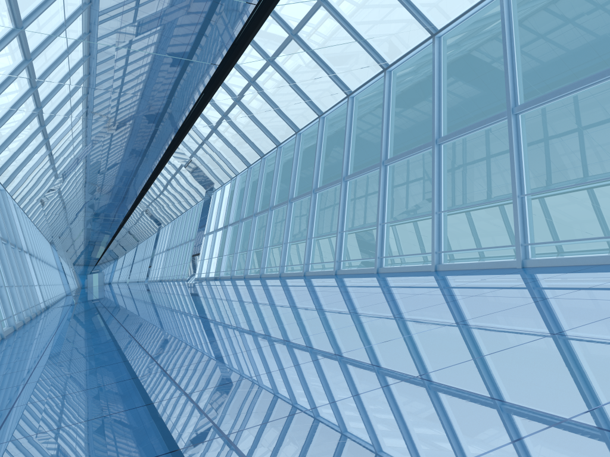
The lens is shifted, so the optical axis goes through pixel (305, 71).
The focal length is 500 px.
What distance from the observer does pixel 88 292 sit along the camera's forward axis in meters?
42.0

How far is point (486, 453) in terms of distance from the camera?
1.63m

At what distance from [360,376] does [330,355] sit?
697 mm

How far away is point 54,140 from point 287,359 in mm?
10516

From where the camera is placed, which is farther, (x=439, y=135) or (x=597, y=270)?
(x=439, y=135)

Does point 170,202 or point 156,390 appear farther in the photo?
point 170,202

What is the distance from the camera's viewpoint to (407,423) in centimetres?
200

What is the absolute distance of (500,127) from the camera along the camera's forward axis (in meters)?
50.0

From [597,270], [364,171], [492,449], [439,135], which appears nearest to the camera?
[492,449]

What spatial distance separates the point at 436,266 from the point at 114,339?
519cm

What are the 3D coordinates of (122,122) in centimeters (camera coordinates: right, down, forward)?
(-389, 110, 1074)

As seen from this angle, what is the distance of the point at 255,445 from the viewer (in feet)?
6.64

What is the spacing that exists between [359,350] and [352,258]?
3249 centimetres

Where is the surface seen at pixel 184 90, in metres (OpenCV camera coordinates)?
(-2.10, 0.33, 8.84)

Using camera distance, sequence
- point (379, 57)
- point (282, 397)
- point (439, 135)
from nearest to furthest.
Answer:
1. point (282, 397)
2. point (439, 135)
3. point (379, 57)

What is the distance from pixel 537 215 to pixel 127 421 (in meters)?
51.7

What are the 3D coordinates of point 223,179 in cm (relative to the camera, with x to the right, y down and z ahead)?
(-386, 509, 2375)

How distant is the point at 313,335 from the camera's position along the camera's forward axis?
14.2 feet

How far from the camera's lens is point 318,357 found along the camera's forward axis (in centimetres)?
344

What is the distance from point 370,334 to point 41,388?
262 cm

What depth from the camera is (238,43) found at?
294 inches

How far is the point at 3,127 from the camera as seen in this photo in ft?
37.1

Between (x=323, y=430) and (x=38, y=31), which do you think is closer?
(x=323, y=430)
